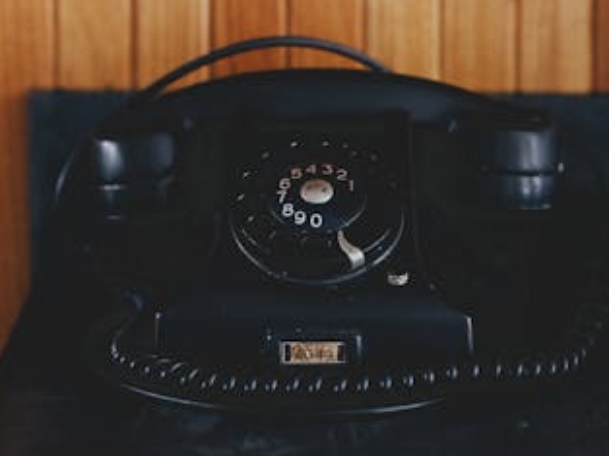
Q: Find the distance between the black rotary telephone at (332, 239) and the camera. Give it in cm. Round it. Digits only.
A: 94
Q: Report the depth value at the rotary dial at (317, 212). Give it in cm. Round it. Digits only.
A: 95
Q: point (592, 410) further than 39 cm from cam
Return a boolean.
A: True
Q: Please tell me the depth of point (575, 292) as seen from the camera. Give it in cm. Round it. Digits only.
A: 98
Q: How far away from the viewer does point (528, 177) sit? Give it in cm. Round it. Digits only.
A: 96
